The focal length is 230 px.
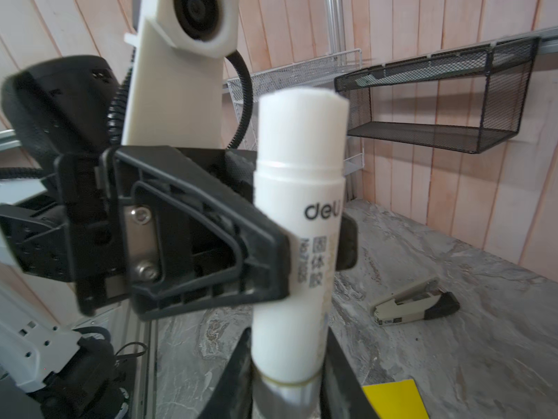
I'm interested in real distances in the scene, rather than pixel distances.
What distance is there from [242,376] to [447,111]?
2.073 ft

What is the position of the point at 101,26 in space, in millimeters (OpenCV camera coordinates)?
(-372, -361, 493)

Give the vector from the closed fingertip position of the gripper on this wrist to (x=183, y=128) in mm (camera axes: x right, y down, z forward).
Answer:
(-52, -89, 30)

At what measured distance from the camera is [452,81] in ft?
1.56

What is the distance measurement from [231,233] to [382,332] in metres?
0.45

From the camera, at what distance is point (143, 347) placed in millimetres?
492

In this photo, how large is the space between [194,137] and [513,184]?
59.0 cm

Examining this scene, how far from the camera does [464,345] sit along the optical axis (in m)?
0.37

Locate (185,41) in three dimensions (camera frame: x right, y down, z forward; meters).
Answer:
(-0.039, -0.066, 0.097)

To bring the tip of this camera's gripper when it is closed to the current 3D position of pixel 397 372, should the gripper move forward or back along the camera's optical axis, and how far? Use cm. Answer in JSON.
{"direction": "forward", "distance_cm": 26.4}

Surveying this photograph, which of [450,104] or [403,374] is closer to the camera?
[403,374]

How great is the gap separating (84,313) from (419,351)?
448 millimetres

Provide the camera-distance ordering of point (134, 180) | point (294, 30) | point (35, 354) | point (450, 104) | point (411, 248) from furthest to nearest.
point (294, 30) > point (411, 248) > point (450, 104) > point (35, 354) > point (134, 180)

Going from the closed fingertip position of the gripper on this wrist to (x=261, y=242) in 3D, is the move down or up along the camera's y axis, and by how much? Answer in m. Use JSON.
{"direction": "up", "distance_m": 0.042}

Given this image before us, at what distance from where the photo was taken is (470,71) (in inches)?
12.52

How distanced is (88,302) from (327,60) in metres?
0.67

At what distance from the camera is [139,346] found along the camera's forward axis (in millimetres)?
521

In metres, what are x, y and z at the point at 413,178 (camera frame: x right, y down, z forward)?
(0.373, -0.082, 0.638)

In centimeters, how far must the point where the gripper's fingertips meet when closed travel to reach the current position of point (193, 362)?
45.7

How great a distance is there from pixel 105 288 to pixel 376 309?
0.43 meters

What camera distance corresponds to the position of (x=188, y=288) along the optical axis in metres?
0.08

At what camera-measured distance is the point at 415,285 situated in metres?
0.44

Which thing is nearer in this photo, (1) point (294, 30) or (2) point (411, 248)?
(2) point (411, 248)

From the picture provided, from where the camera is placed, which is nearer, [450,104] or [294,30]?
[450,104]

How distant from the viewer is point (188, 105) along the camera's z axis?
0.12 metres

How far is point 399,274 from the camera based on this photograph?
0.51 m

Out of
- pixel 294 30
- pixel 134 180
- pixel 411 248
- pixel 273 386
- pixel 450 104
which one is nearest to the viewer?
pixel 273 386
